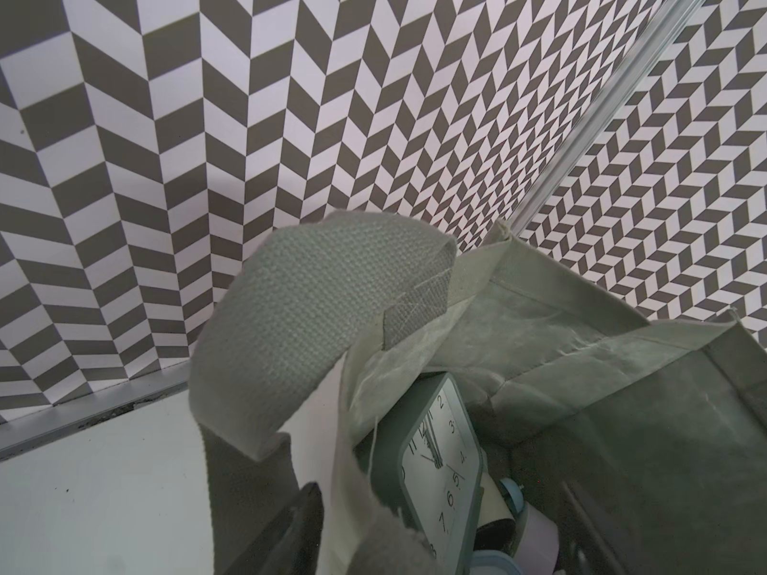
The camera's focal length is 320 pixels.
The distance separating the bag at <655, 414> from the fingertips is 21.8 cm.
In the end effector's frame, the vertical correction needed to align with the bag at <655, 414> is 8.4 cm down.
